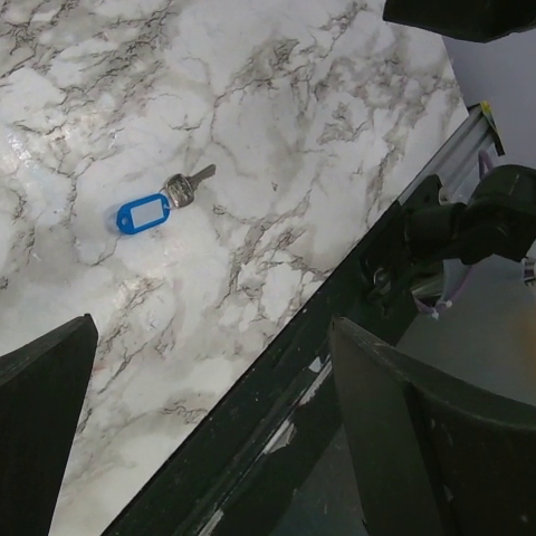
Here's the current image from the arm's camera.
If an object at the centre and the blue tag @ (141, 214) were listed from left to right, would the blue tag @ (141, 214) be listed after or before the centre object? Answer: before
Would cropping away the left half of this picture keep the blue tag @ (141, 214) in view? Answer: no
